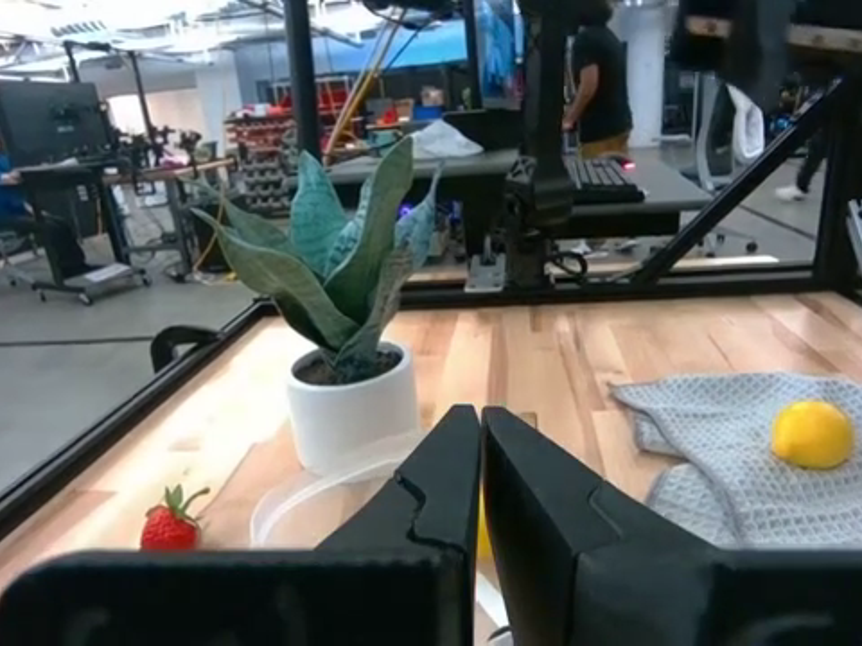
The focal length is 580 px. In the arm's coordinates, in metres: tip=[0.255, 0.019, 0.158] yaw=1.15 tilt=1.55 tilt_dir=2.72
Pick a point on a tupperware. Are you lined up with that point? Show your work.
Tupperware: at (309, 508)
Where the gripper would land, going straight down: below the image
Offset right in the image ≈ -0.099 m
Offset up in the image ≈ 0.201 m
Image right, in the arm's axes = (cos(yaw), sin(yaw)) = (cos(1.15), sin(1.15)) = (0.408, 0.913)
Image up, in the arm's axes = (-sin(yaw), cos(yaw)) = (-0.913, 0.408)
Move = offset right * image right + offset up * image up = -0.099 * (0.408, 0.913) + 0.201 * (-0.913, 0.408) = (-0.224, -0.008) m
Target = tip + move = (0.255, 0.019) + (-0.224, -0.008) = (0.031, 0.011) m
Length of the move = sqrt((-0.224)^2 + (-0.008)^2) = 0.224 m
Lined up (within 0.02 m)? 0.224 >= 0.02, so no
